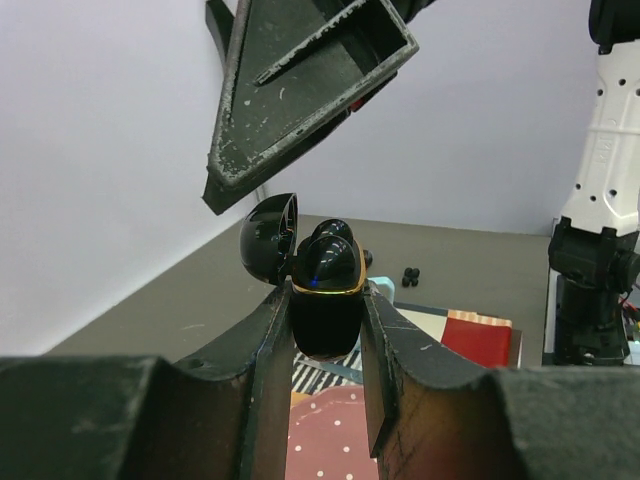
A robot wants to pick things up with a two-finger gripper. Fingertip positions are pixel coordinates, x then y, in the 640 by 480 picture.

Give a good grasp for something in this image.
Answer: [[294, 415], [360, 387]]

